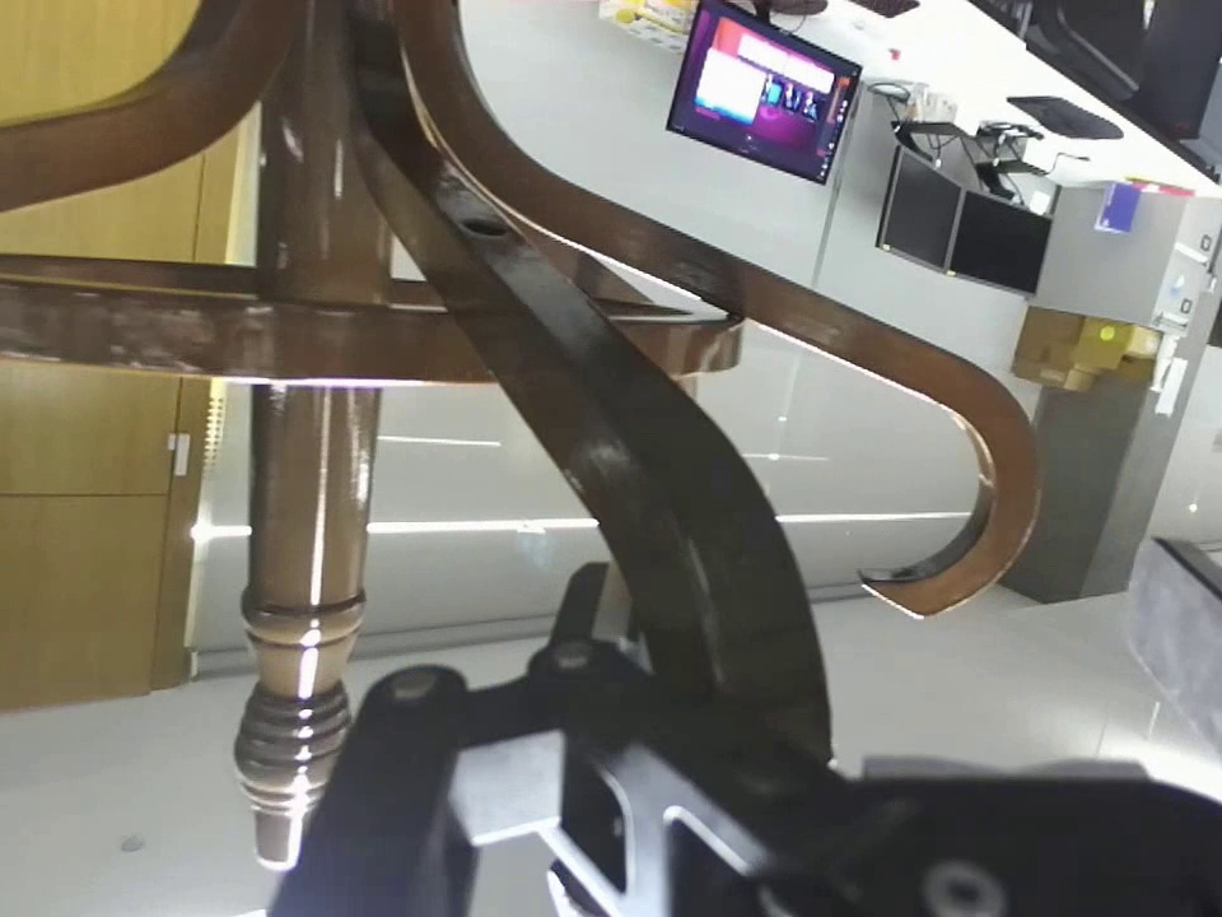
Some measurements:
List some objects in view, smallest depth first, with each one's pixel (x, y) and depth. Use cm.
computer monitor: [750, 88], 249.5 cm
black keyboard: [1057, 115], 311.1 cm
computer monitor: [920, 205], 328.7 cm
computer monitor: [997, 241], 366.2 cm
cardboard box: [1045, 336], 441.9 cm

